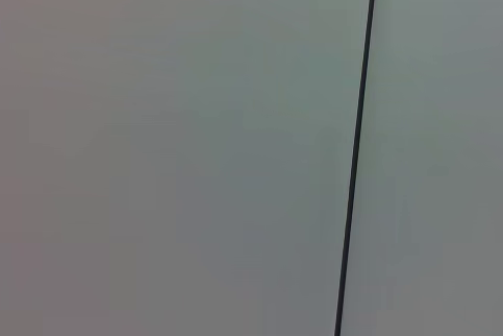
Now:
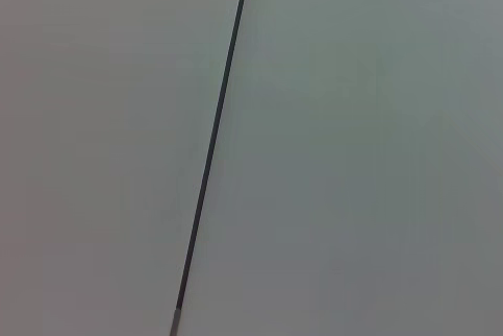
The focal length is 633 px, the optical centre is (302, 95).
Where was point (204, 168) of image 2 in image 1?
[348, 213]
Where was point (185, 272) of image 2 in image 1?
[339, 329]
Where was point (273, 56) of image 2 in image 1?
[409, 87]
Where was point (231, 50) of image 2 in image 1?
[364, 85]
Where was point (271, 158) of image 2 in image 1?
[419, 198]
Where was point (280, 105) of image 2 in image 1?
[423, 140]
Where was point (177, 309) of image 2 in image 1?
out of view
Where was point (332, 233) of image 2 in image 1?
[499, 280]
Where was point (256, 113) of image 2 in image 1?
[398, 150]
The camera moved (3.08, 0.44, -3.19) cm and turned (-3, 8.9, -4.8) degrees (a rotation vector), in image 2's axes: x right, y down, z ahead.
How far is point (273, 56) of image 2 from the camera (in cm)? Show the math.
Match in image 1: (409, 87)
Lens distortion: small
With the camera's turn undone = (409, 87) rotated by (3, -8.9, 4.8) degrees = (312, 59)
Parallax in x = 312 − 273 = 39 px
Pixels from centre = 312 − 302 = 10 px
Depth = (focal length × move right − pixels from centre × move ahead) / parallax = (633 × 3.08 − 10 × (-3.19)) / 39 = (1949.64 − (-31.9)) / 39 = 1981.54 / 39 = 50.8 cm
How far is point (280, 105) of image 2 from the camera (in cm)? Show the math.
Match in image 1: (423, 140)
Lens distortion: small
With the camera's turn undone = (423, 140) rotated by (3, -8.9, 4.8) degrees = (320, 112)
Parallax in x = 320 − 280 = 40 px
Pixels from centre = 320 − 302 = 18 px
Depth = (focal length × move right − pixels from centre × move ahead) / parallax = (633 × 3.08 − 18 × (-3.19)) / 40 = (1949.64 − (-57.42)) / 40 = 2007.06 / 40 = 50.2 cm
